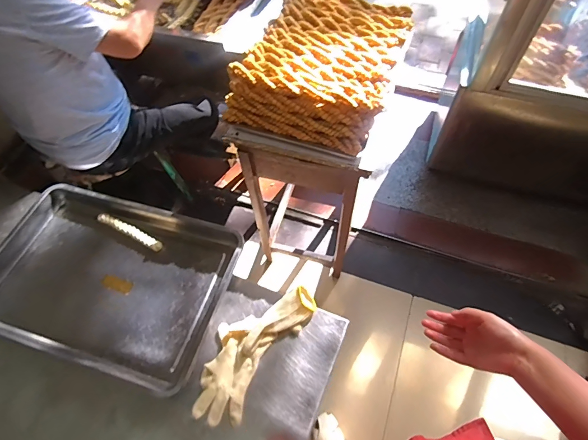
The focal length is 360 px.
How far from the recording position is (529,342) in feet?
1.581

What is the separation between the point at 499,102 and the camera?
134.0 cm

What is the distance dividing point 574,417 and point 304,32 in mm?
930

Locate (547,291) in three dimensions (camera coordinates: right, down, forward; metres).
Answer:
(1.106, 0.311, 1.523)

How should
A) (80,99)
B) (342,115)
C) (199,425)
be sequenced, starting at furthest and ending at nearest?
(80,99), (342,115), (199,425)

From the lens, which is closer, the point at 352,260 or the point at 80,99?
the point at 80,99

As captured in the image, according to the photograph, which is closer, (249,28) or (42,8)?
(42,8)

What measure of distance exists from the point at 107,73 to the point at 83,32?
0.197m

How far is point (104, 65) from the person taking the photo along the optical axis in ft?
3.736

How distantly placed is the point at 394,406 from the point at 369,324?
0.301m

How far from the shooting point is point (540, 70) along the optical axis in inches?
52.19

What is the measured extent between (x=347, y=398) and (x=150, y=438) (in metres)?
0.802

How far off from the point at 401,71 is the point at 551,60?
3.200ft

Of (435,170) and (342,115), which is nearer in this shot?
(342,115)

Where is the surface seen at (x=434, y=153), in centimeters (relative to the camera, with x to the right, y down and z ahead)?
(67.9, -32.3, 169.6)

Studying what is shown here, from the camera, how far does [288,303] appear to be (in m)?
0.814

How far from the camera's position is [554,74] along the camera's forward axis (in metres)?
1.325

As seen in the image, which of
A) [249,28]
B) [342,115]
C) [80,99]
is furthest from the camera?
[249,28]

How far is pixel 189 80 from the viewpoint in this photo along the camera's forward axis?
60.62 inches

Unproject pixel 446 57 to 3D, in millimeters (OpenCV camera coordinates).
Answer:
(1053, -1119, 2413)

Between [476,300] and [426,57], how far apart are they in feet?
5.782

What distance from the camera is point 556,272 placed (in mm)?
1666

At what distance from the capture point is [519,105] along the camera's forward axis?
55.23 inches
